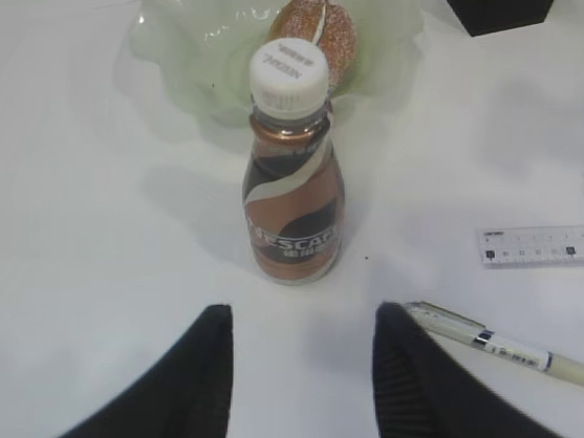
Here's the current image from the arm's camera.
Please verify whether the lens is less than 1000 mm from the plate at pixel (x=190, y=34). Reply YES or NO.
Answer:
YES
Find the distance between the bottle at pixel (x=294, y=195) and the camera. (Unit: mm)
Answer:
249
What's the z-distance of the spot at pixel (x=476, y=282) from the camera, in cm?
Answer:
33.2
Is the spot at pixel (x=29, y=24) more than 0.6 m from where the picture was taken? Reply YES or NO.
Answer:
NO
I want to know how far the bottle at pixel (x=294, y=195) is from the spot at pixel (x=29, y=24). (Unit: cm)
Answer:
37.1
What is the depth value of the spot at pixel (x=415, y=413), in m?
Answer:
0.089
